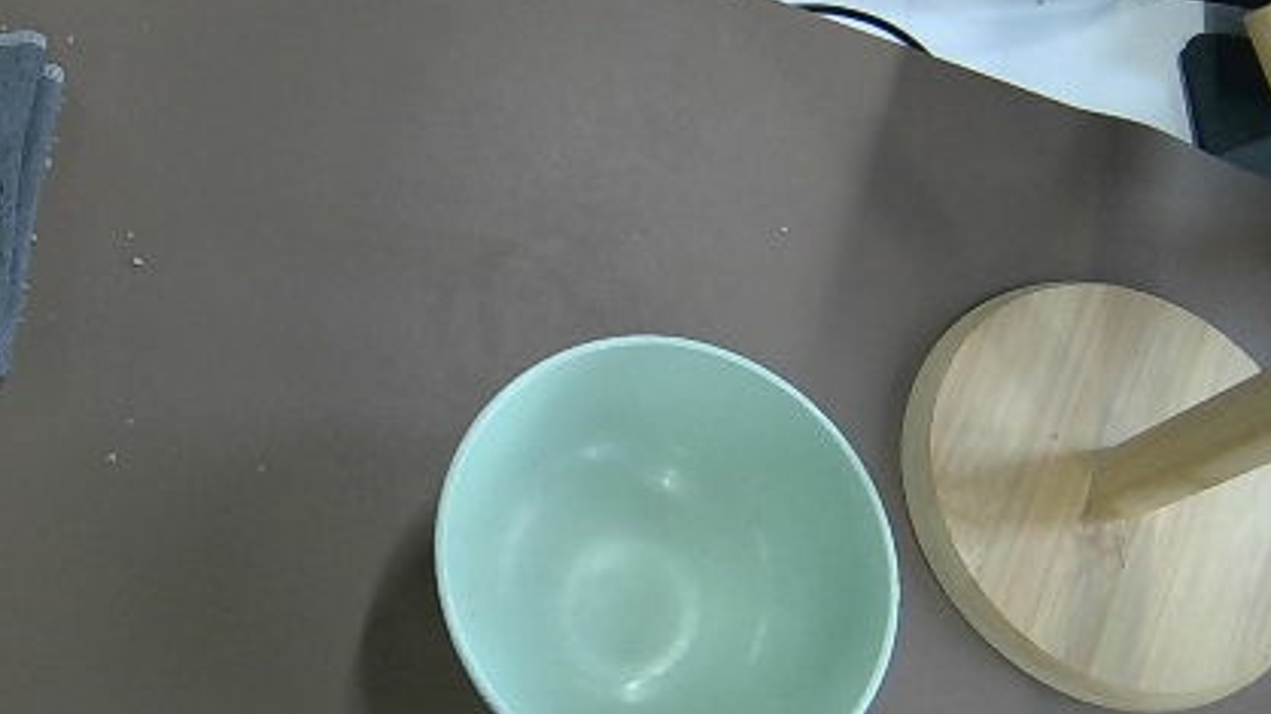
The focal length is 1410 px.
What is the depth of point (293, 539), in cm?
44.0
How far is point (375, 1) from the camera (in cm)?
51.5
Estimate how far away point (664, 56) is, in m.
0.524
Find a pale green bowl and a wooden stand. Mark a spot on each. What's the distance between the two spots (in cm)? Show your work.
Pale green bowl: at (664, 557), depth ≈ 44.2 cm
Wooden stand: at (1111, 478), depth ≈ 46.3 cm
Offset across the image ≈ 15.3 cm
Depth offset = 46.3 − 44.2 = 2.1 cm
Total distance = √(offset across the image² + depth offset²) = √(15.3² + 2.1²) = 15.4 cm
